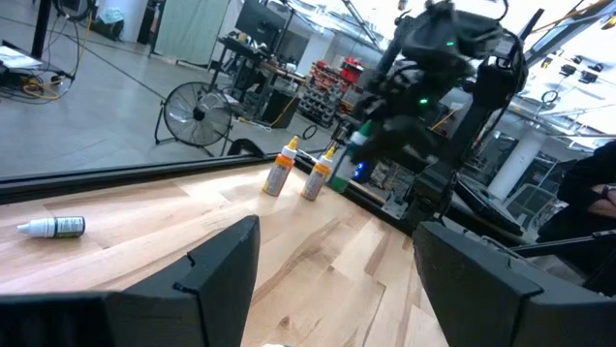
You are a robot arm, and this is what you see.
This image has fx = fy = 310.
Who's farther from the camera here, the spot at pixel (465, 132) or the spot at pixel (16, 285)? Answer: The spot at pixel (465, 132).
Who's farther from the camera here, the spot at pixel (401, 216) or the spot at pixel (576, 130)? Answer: The spot at pixel (576, 130).
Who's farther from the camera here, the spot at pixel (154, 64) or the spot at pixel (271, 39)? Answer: The spot at pixel (154, 64).
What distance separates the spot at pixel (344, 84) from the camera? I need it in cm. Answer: 411 centimetres.
